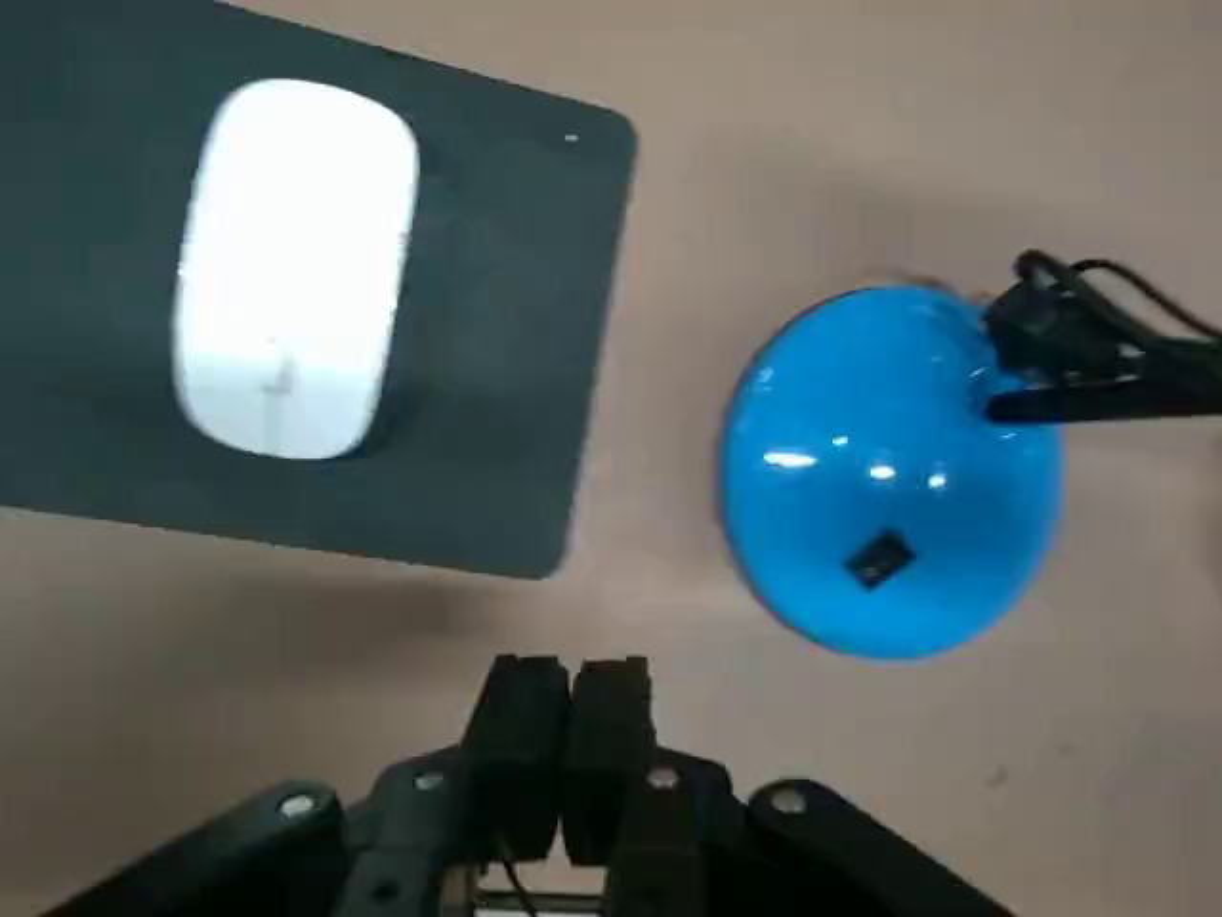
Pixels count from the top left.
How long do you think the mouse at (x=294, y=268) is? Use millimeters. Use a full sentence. From one end to the other, the mouse at (x=294, y=268) is roughly 113mm.
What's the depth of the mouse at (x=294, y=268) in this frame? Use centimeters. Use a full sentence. Measured from the camera, the mouse at (x=294, y=268) is 21.5cm away.
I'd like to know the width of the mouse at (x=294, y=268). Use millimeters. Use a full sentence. The span of the mouse at (x=294, y=268) from edge to edge is 62mm.
